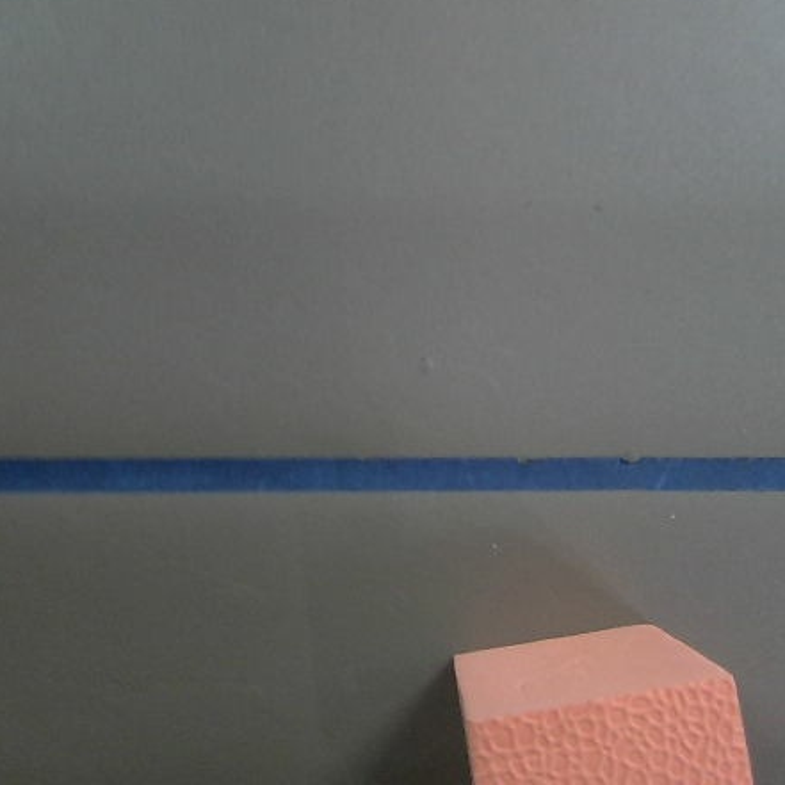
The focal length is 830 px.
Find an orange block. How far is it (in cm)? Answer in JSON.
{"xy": [623, 705], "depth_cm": 18.2}
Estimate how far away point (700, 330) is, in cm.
25.2
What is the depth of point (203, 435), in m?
0.239
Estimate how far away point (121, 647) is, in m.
0.232
